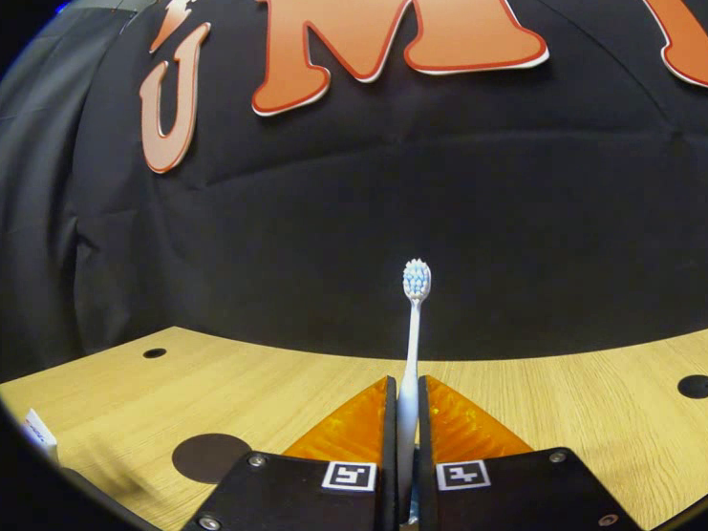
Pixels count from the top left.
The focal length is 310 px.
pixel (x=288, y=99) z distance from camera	329 mm
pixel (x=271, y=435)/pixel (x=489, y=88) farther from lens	pixel (x=271, y=435)
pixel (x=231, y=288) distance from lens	518 mm
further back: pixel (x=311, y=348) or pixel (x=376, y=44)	pixel (x=311, y=348)
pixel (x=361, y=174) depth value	334 mm
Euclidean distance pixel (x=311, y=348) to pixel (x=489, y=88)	486 mm
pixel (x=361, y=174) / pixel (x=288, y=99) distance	152 mm
